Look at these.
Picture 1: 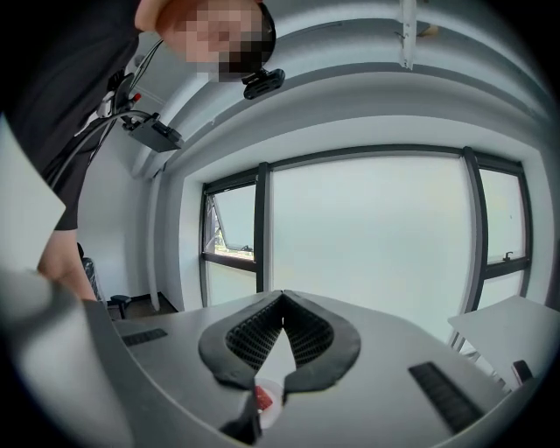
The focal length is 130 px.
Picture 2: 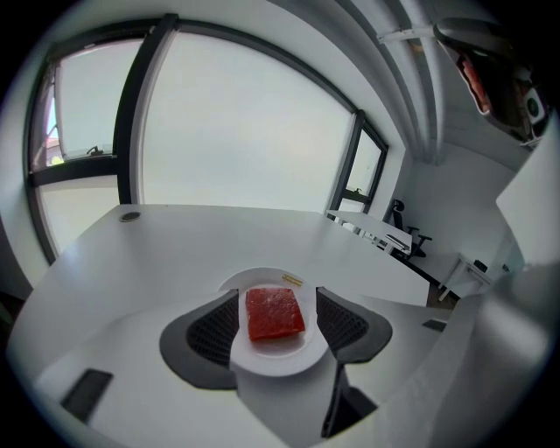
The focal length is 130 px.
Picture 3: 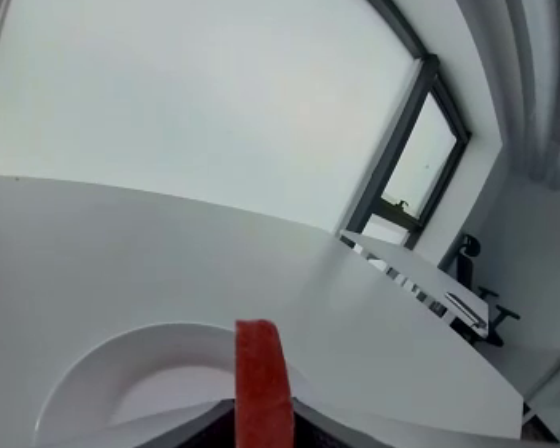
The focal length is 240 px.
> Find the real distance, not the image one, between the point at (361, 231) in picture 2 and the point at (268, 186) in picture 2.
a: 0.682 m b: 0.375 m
a: 0.682 m
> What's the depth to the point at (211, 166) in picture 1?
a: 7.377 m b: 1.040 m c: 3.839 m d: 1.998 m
b: 1.040 m
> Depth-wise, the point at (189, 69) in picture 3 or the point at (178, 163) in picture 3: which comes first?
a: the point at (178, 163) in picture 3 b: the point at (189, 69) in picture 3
b: the point at (189, 69) in picture 3
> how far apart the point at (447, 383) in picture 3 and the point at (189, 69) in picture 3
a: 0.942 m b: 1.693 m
a: 0.942 m
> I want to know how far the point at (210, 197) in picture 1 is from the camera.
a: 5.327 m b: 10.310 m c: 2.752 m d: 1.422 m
d: 1.422 m
